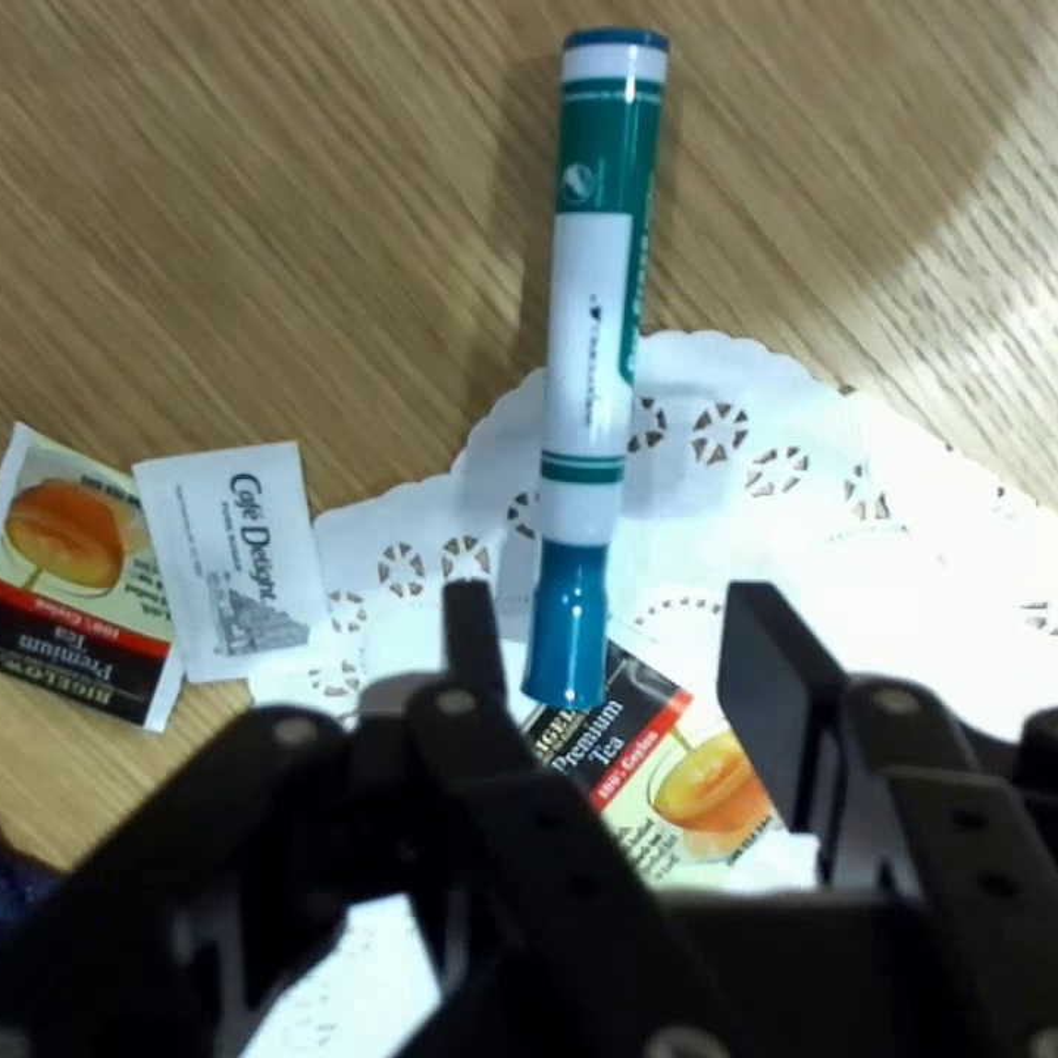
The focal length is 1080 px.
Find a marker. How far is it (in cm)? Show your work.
Position in the image: (592, 338)
Opposite edges: (545, 365), (634, 373)
Size in the image = √((634 - 545)² + (373 - 365)²) = 89 px
Actual size ≈ 1.8 cm
Depth = focal length · actual size / size in the image = 1080 · 1.8 / 89 = 21.8 cm
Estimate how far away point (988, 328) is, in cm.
22.1
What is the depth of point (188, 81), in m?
0.224
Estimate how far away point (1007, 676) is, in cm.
24.4
